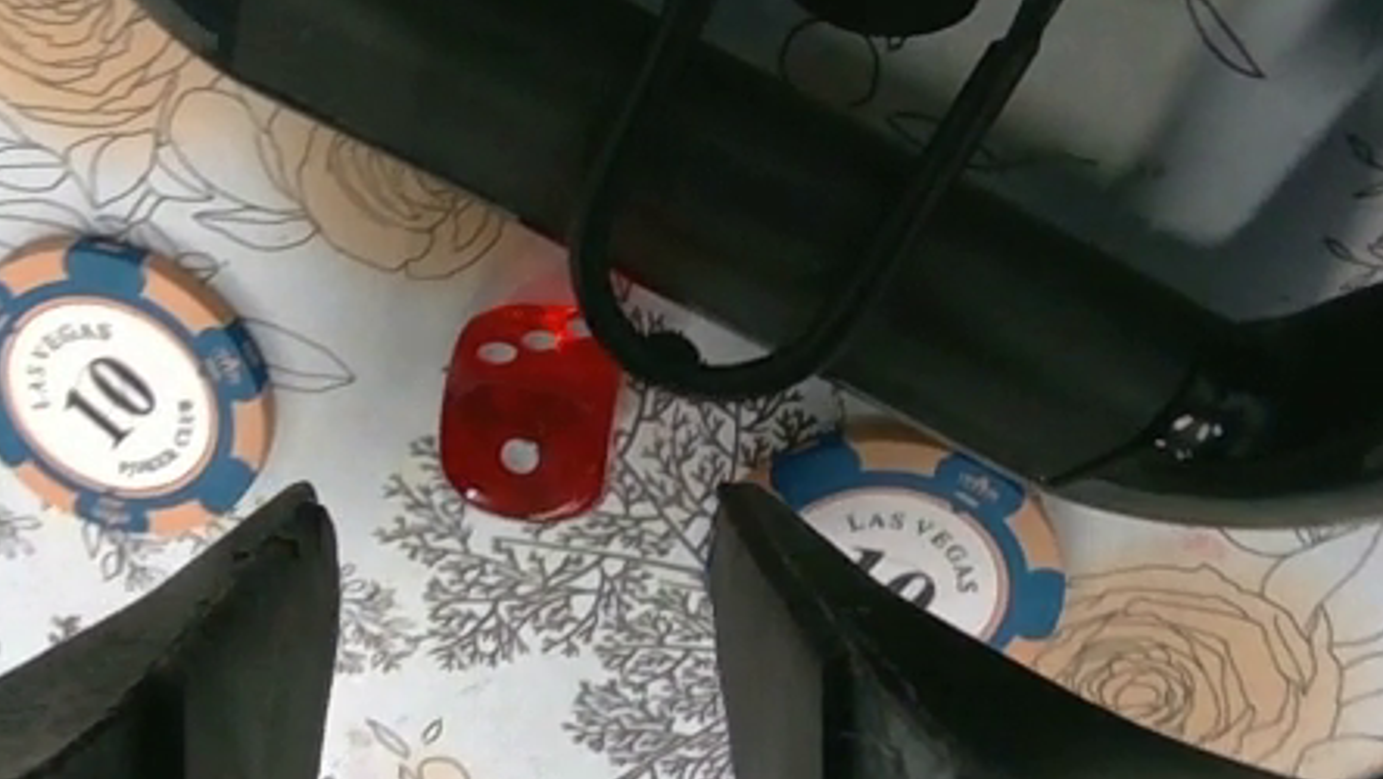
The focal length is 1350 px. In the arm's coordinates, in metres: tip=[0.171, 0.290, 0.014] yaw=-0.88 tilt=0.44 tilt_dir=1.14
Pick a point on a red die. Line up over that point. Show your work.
Red die: at (531, 378)
Going straight down, the gripper lands at: (541, 461)
Gap right in the picture ~ 0.002 m
Gap up in the picture ~ 0.018 m
Picture right, in the arm's axes = (cos(yaw), sin(yaw)) = (cos(-0.88), sin(-0.88)) = (0.637, -0.771)
Picture up, in the arm's axes = (-sin(yaw), cos(yaw)) = (0.771, 0.637)
Move = gap right * picture right + gap up * picture up = 0.002 * (0.637, -0.771) + 0.018 * (0.771, 0.637) = (0.015, 0.010) m
Target = tip + move = (0.171, 0.290) + (0.015, 0.010) = (0.186, 0.300) m
Distance to move = sqrt(0.015**2 + 0.010**2) = 0.018 m
Already lined up (within 0.02 m)? 0.018 < 0.02, so yes
